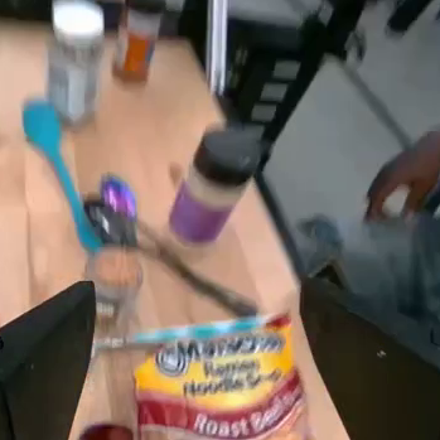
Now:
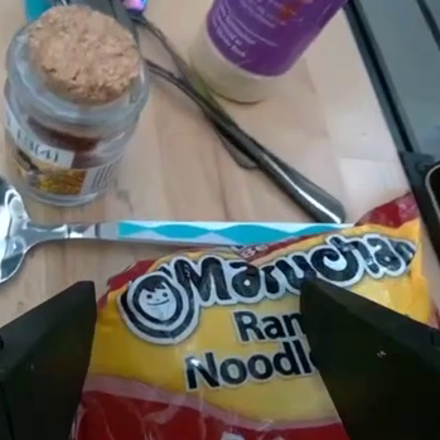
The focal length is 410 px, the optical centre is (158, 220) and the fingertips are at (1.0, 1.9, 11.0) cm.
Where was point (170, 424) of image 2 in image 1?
[177, 412]
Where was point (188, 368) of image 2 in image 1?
[183, 388]
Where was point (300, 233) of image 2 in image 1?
[230, 332]
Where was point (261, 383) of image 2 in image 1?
[214, 393]
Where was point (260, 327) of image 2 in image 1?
[214, 368]
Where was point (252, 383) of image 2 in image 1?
[210, 394]
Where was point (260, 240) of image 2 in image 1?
[209, 337]
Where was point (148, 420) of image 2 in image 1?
[167, 410]
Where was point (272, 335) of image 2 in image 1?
[220, 372]
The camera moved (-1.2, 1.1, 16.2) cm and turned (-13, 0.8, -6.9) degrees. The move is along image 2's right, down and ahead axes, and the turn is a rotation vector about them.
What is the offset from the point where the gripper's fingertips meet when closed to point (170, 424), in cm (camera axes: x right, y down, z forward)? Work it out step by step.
In image 1: (177, 412)
Lens distortion: small
With the camera's turn undone = (177, 412) rotated by (13, -0.8, 6.9) degrees = (154, 308)
Parallax in y = 308 - 424 = -116 px
Pixels from centre = 308 - 220 = 88 px
Depth = (focal length * move down - pixels from centre * move ahead) / parallax = (410 * 1.1 - 88 * 16.2) / (-116) = (451 - 1425.6) / (-116) = -974.6 / (-116) = 8.4 cm
Right of the camera = (x - centre x) * depth / focal length = (170 - 158) * 8.4 / 410 = 0.2 cm
Down from the camera = (y - centre y) * depth / focal length = (424 - 220) * 8.4 / 410 = 4.2 cm
Offset = (right, down, depth) - fingertips = (0.2, 4.2, 8.4) - (1.0, 1.9, 11.0) = (-0.8, 2.3, -2.6) cm
Between the fingers? maybe
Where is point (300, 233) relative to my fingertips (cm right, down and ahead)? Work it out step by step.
In image 1: (230, 332)
Lens distortion: small
With the camera's turn undone = (230, 332) rotated by (13, -0.8, 6.9) degrees = (214, 243)
Parallax in x = 214 - 300 = -86 px
Pixels from centre = 214 - 158 = 56 px
Depth = (focal length * move right - pixels from centre * move ahead) / parallax = (410 * (-1.2) - 56 * 16.2) / (-86) = (-492 - 907.2) / (-86) = -1399.2 / (-86) = 16.3 cm
Right of the camera = (x - centre x) * depth / focal length = (300 - 158) * 16.3 / 410 = 5.6 cm
Down from the camera = (y - centre y) * depth / focal length = (233 - 220) * 16.3 / 410 = 0.5 cm
Offset = (right, down, depth) - fingertips = (5.6, 0.5, 16.3) - (1.0, 1.9, 11.0) = (4.6, -1.4, 5.3) cm
Between the fingers? no
